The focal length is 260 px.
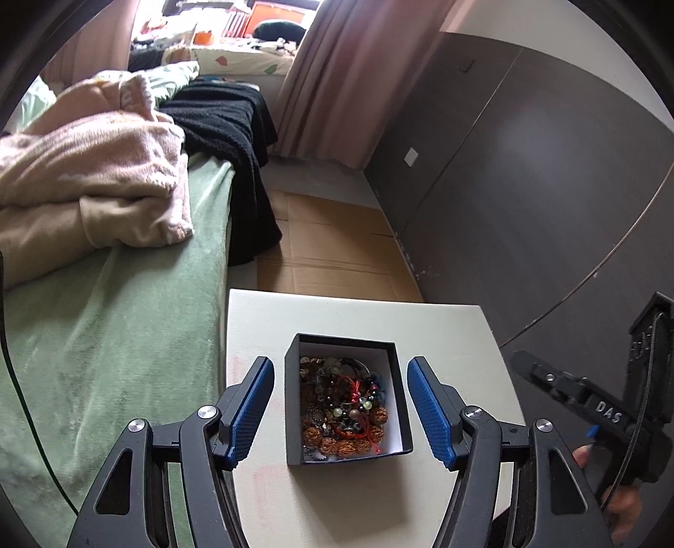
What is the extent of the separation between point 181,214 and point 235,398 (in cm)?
33.0

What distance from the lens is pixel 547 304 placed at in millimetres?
562

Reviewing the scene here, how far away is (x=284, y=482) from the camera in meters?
0.186

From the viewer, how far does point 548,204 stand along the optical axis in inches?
21.64

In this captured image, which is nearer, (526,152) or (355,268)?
(526,152)

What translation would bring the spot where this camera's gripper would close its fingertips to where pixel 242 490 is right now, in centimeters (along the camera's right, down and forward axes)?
(-8.5, 13.7, 3.6)

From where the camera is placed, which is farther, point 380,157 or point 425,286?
point 380,157

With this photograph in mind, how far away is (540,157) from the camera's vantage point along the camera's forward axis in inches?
21.60

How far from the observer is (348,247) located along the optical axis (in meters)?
1.110

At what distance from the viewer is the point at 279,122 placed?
1.159 m

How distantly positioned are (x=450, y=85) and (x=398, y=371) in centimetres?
131.9

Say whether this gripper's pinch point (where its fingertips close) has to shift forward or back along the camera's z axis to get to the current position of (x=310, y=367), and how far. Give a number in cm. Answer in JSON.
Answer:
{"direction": "forward", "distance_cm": 12.1}

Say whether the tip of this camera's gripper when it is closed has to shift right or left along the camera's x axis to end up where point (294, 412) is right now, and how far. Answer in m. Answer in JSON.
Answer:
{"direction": "left", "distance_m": 0.036}

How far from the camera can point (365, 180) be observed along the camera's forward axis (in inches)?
61.98

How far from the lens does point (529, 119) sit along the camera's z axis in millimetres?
547

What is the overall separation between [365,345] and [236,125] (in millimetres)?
646

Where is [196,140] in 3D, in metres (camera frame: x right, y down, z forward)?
(-0.291, -0.311, 0.401)

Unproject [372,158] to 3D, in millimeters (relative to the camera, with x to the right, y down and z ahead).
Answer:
(214, -880, 1525)

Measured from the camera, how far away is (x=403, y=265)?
3.855 feet

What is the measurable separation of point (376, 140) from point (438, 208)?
2.394 ft

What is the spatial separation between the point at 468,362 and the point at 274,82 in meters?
1.501

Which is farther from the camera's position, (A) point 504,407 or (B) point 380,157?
(B) point 380,157

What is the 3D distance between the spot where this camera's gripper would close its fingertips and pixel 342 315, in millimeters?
197

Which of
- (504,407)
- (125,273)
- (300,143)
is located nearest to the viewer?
(125,273)

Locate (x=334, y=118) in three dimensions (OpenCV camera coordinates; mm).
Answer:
(-26, -974, 1211)

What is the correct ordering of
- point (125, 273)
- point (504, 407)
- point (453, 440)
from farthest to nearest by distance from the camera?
1. point (504, 407)
2. point (125, 273)
3. point (453, 440)

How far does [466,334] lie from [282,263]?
704 millimetres
